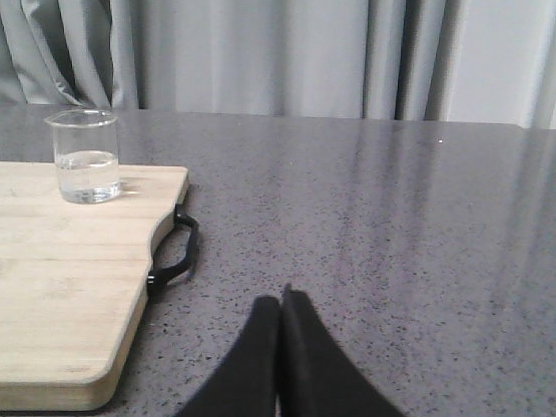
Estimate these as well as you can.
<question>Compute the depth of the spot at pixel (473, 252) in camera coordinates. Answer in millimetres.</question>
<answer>365mm</answer>
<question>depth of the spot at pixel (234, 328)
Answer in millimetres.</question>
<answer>270mm</answer>
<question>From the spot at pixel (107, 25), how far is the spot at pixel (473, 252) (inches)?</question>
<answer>24.1in</answer>
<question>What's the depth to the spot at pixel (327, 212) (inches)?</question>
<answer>16.6in</answer>
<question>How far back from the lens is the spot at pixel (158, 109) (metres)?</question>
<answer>0.782m</answer>
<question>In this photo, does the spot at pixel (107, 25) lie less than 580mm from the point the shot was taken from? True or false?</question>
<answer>false</answer>
